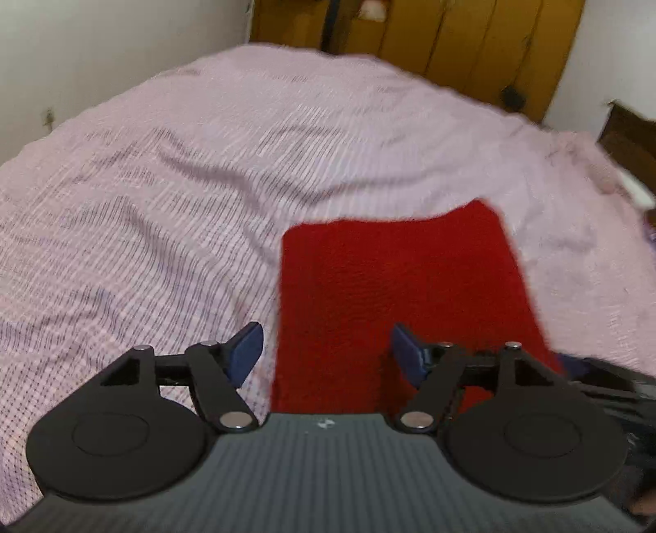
depth reading for the surface at (403,58) (inches)	82.5
additional distance the surface at (251,257) beyond the surface at (207,384) (inches)	8.4
depth offset the surface at (548,216) relative to the surface at (85,235) (inches)	8.6
depth of the surface at (249,30) (inches)	101.7
